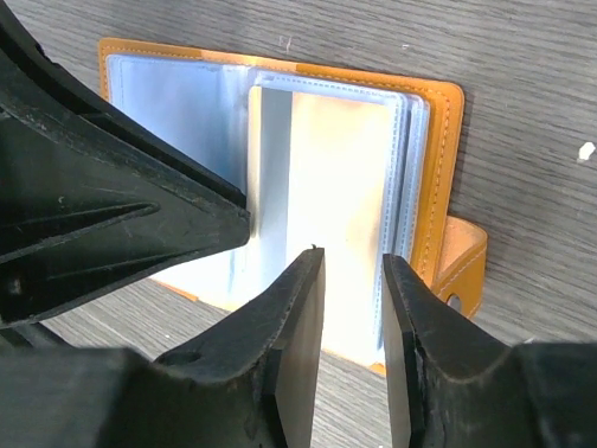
distance from the spot at pixel (453, 82) to the pale card @ (345, 181) is roughly 2 inches
Going straight from the spot at pixel (37, 302) to the raised sleeve leaf @ (256, 170) covers 3 inches.
Measured from the camera, the raised sleeve leaf @ (256, 170) is 7 inches away.
Of the spot at pixel (216, 244) and the spot at pixel (453, 82), the one sitting further away is the spot at pixel (216, 244).
Looking through the camera, the pale card @ (345, 181) is about 6 inches away.
In terms of distance to the camera, between the spot at pixel (37, 302) and the spot at pixel (183, 110) the larger belongs to the spot at pixel (183, 110).
Measured from the camera, the spot at pixel (295, 212) is 7 inches away.
